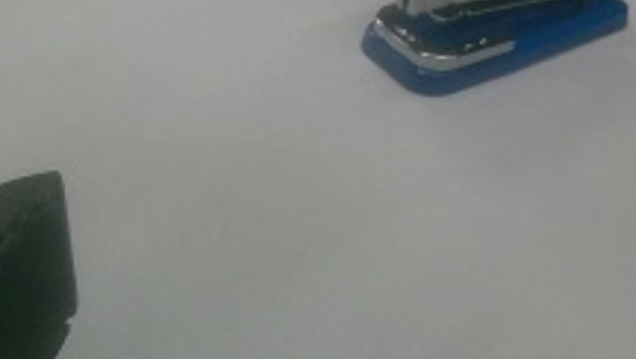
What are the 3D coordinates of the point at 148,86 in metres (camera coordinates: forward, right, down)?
(0.277, -0.074, -0.041)

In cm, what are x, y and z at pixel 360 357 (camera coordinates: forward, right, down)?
(18.2, 1.2, 5.0)

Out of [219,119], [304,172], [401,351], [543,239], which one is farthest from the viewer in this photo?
[219,119]

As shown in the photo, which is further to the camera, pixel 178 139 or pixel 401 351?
pixel 178 139

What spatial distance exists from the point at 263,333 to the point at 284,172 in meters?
0.070

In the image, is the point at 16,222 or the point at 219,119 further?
the point at 219,119

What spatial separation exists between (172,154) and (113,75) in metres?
0.065

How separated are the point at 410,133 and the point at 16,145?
0.508 feet

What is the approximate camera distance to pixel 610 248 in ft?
0.701

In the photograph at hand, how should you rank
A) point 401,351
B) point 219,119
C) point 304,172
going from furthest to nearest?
point 219,119 > point 304,172 > point 401,351

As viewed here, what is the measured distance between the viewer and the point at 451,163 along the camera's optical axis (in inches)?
9.57

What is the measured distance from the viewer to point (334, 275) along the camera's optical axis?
0.203 metres

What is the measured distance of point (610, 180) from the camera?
23.9cm

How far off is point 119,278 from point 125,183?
1.71 inches

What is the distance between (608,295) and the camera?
20.0cm

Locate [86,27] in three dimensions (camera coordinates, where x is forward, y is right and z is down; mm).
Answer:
(312, -115, -76)

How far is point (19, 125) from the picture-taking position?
0.255m

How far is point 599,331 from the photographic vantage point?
0.623ft

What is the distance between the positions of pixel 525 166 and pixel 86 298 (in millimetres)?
162

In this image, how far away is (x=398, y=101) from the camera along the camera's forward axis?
27.2 cm

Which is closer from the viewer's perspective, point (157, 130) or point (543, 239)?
point (543, 239)

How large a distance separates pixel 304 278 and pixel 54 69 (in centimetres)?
16.4

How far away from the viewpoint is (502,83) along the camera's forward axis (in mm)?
283
